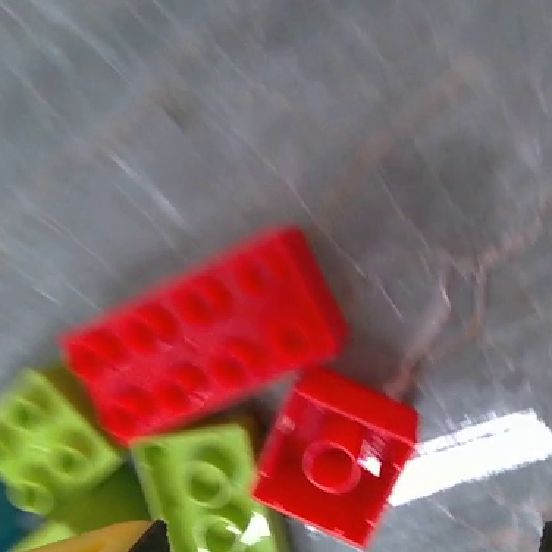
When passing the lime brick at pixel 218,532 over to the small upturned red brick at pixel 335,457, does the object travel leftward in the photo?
no
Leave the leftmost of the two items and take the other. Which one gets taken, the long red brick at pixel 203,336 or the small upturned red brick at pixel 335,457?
the small upturned red brick
